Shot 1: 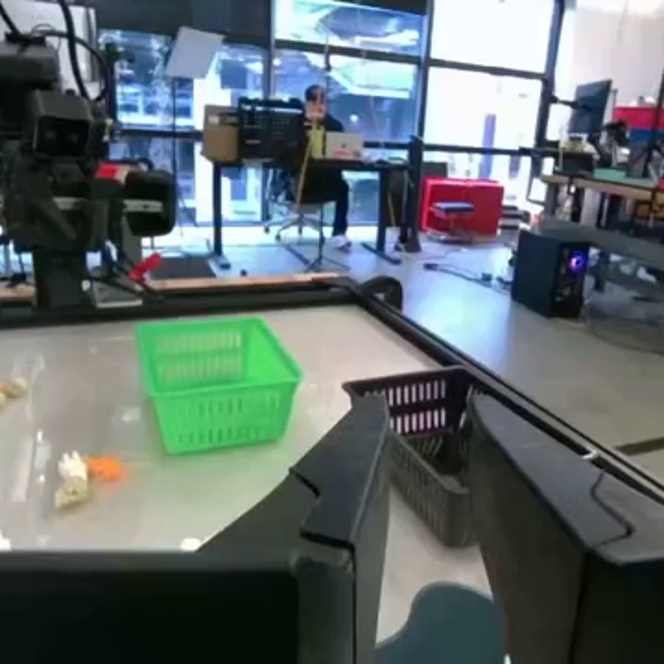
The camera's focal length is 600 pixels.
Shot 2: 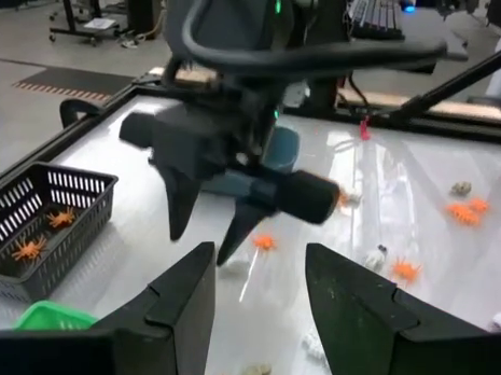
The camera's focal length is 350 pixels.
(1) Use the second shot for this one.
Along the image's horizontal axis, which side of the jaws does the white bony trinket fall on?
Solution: Right
